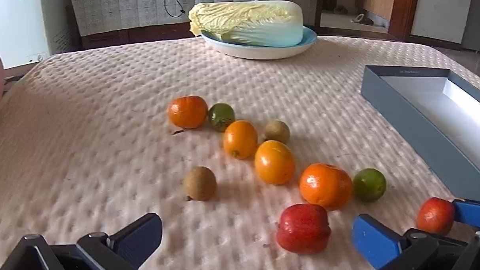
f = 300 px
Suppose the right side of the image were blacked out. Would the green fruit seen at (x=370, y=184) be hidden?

yes

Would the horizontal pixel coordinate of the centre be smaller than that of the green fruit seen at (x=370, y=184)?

yes

